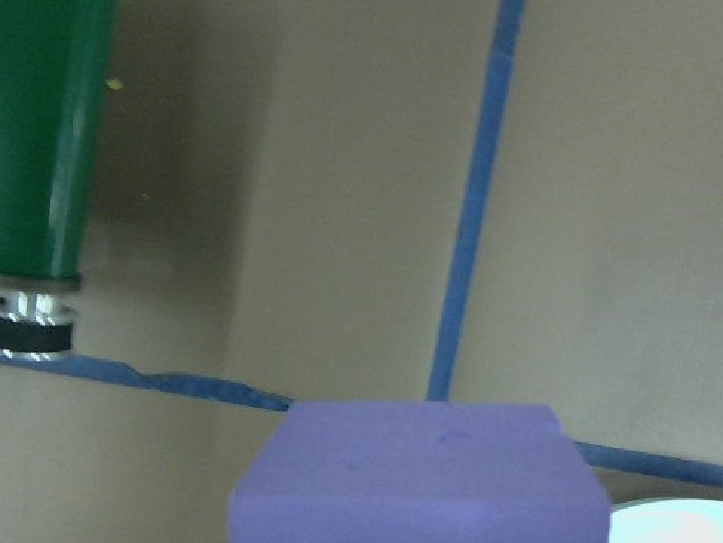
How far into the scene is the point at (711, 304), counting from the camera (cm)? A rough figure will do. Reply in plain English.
Measured from the camera, the point at (711, 304) is 30 centimetres away.

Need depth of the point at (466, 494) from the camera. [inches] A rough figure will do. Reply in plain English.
From the viewpoint of this photo, the point at (466, 494) is 5 inches away.

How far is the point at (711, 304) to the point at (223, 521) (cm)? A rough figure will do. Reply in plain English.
The estimated distance from the point at (223, 521) to the point at (711, 304) is 24 centimetres.

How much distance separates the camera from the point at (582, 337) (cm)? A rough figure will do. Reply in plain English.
The point at (582, 337) lies at roughly 30 centimetres from the camera.

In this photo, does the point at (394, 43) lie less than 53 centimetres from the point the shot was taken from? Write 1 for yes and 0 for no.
1

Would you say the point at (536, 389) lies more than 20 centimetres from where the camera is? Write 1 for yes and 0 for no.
1

